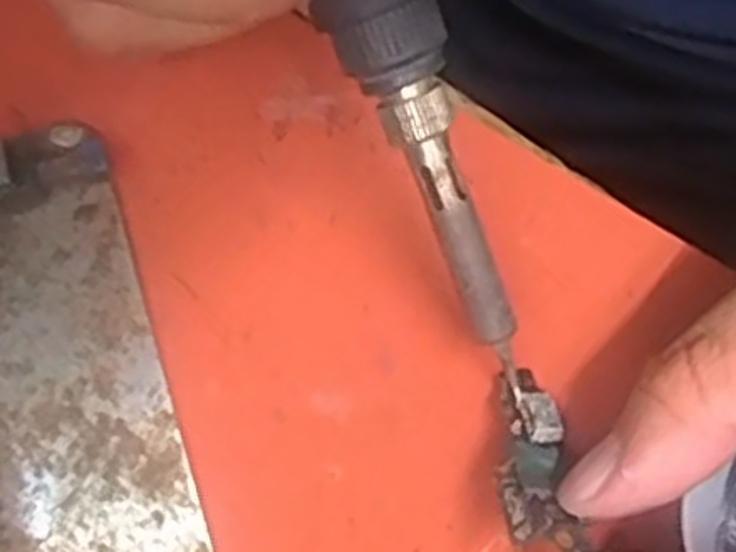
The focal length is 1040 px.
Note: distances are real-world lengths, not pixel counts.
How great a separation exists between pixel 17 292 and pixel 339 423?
73mm

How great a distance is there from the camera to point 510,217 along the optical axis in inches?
8.76

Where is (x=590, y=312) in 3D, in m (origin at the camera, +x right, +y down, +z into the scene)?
(0.046, 0.008, 0.220)

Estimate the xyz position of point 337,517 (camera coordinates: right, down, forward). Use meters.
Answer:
(-0.006, 0.049, 0.209)

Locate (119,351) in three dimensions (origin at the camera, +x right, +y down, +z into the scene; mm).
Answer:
(-52, 16, 212)

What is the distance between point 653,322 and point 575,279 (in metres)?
0.018

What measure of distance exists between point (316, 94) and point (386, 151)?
2.0 centimetres

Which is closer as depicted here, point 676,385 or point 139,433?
point 676,385

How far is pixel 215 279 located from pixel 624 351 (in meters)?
0.086

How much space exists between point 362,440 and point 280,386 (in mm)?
20

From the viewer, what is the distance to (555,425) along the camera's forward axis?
0.210m

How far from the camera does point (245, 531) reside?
206 millimetres

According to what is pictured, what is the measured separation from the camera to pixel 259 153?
0.737ft

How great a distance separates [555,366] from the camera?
218 millimetres

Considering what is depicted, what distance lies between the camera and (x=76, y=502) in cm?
20.5

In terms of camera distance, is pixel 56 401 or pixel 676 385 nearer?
pixel 676 385

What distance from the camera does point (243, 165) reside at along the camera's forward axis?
0.224 metres

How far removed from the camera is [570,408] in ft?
0.705

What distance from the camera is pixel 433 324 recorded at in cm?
21.9

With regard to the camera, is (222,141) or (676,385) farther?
(222,141)

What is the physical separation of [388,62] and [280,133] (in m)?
0.049
